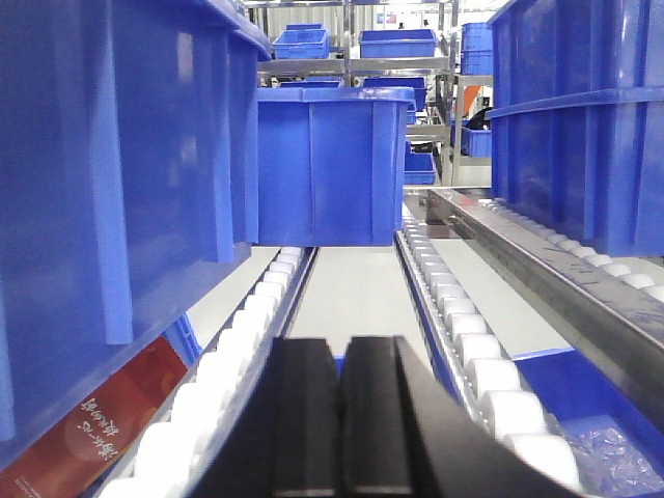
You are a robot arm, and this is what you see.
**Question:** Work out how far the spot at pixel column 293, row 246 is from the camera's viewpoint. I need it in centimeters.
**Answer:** 58.2 cm

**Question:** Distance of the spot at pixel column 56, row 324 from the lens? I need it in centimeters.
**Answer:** 20.2 cm

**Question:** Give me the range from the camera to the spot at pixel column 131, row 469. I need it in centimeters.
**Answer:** 22.1 cm

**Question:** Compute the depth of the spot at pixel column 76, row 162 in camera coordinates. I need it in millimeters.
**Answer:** 200 mm

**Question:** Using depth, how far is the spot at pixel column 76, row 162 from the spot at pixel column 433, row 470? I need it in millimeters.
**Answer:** 184 mm

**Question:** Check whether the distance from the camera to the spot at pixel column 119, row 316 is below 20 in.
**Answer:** Yes

